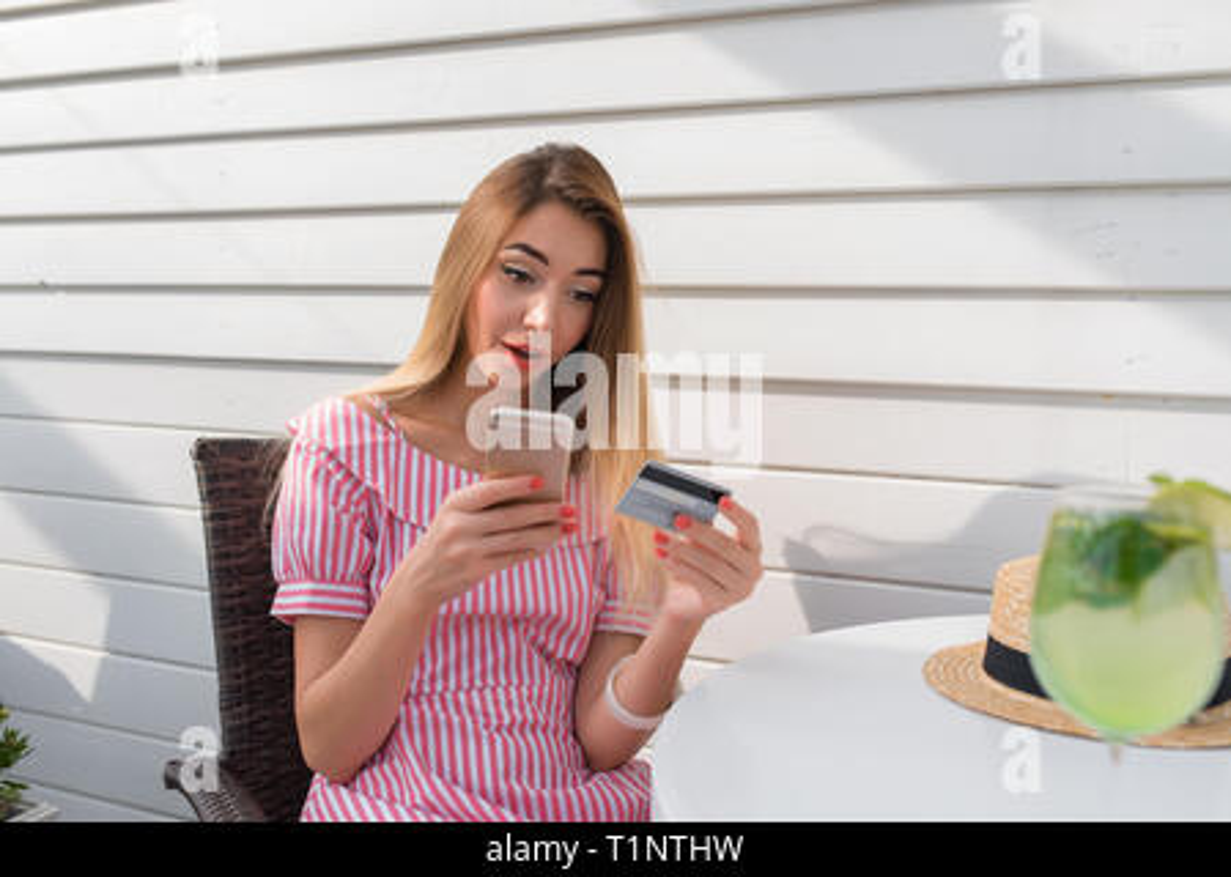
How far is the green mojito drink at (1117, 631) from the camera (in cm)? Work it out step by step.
Edges: (1128, 493), (1128, 742)
Physical span ≈ 18.8 cm
Span in the image = 742 - 493 = 249 px
Focal length ≈ 990 px
Distance = focal length × physical span / span in the image = 990 × 18.8 / 249 = 74.7 cm
